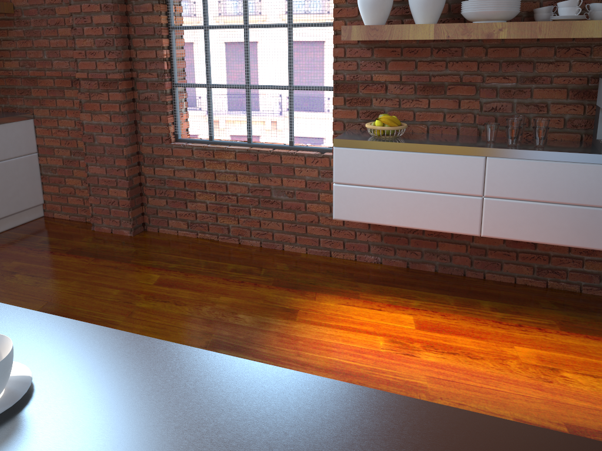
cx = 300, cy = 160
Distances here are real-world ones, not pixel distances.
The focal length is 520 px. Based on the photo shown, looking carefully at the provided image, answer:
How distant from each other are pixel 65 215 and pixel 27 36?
4.74 ft

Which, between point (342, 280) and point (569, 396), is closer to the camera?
point (569, 396)

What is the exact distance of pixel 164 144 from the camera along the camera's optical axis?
3743 mm

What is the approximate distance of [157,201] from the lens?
386cm

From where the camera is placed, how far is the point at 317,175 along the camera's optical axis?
3347 mm

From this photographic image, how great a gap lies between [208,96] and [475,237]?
1987 mm

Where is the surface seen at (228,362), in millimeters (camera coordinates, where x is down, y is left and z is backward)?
(319, 114, -815)

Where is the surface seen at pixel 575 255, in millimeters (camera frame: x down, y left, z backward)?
(534, -1536, -2897)

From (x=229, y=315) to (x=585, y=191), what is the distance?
1.88 metres

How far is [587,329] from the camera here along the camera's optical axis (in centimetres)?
255

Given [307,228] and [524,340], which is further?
[307,228]

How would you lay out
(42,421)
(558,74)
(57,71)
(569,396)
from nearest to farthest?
(42,421)
(569,396)
(558,74)
(57,71)

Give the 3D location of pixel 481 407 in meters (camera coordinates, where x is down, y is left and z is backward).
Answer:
(0.96, -0.70, -2.02)

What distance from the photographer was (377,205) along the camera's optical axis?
288 centimetres

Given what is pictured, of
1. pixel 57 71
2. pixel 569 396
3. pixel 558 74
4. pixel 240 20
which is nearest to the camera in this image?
pixel 569 396

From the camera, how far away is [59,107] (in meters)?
4.03

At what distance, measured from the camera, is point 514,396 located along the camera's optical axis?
6.80 ft

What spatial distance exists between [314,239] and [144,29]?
6.11 ft

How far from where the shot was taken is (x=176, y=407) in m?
0.72

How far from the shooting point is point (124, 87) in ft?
11.9

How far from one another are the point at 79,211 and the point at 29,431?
12.4 feet

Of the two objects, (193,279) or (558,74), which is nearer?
(558,74)

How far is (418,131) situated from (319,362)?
144 cm
